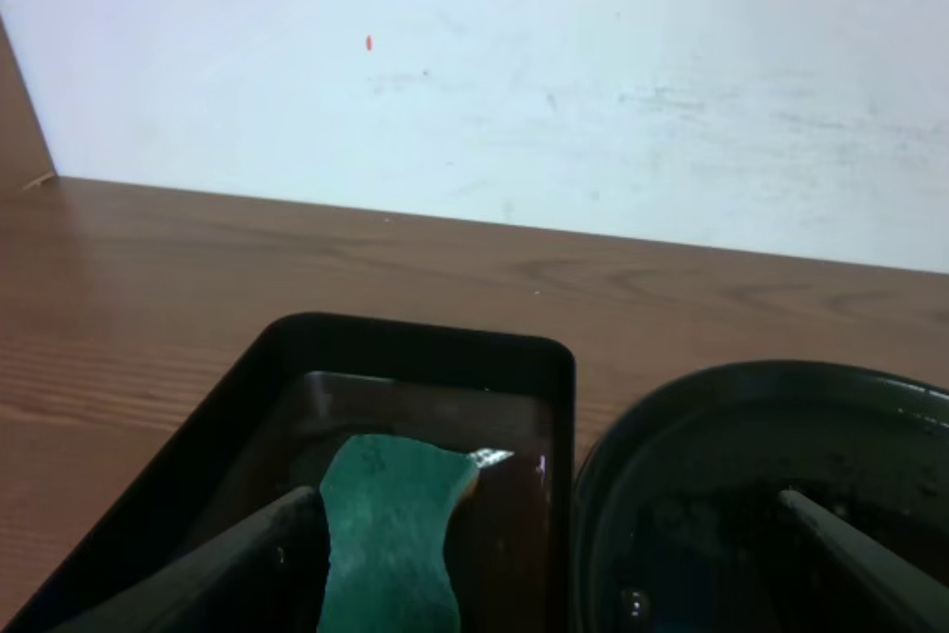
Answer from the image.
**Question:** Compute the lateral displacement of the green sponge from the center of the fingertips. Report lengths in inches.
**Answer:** 2.7 inches left

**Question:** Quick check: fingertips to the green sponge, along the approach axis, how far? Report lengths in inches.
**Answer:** 5.1 inches

